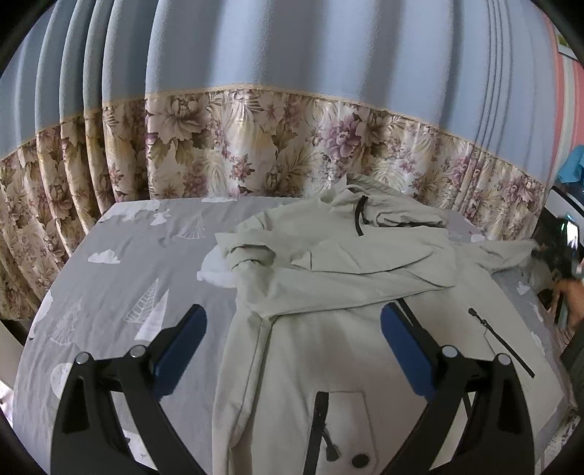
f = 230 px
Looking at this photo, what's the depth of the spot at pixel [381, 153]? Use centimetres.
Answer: approx. 62.6 cm
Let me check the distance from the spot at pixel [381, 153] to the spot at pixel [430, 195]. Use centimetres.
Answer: approx. 27.7 cm
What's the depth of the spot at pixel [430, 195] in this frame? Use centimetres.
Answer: approx. 72.0 cm
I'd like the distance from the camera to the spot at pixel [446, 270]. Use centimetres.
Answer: approx. 28.6 cm
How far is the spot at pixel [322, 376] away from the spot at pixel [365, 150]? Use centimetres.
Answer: approx. 60.3 cm
